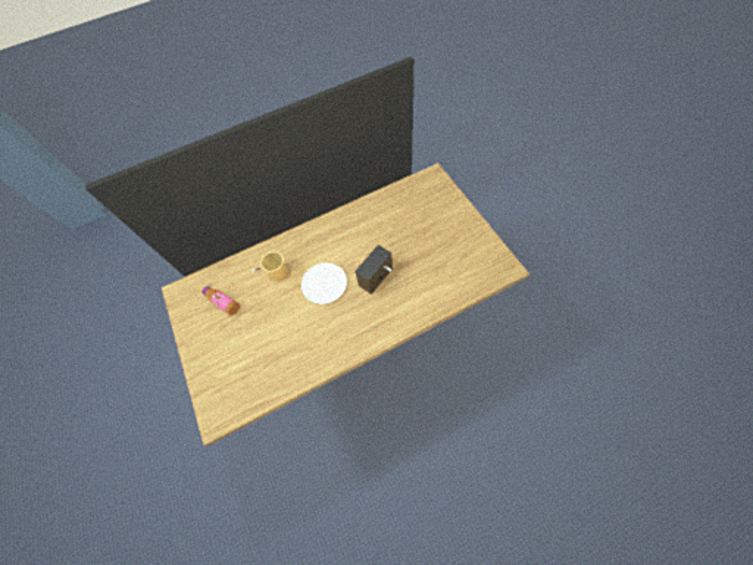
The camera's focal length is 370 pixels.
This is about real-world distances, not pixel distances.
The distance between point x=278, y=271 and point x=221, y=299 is 19 centimeters.
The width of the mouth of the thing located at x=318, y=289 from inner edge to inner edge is 13 centimeters.
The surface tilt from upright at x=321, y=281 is 90°.
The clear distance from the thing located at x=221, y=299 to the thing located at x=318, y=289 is 19 centimeters.
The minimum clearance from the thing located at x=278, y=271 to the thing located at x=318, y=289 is 5 centimeters.
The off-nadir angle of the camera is 27°.
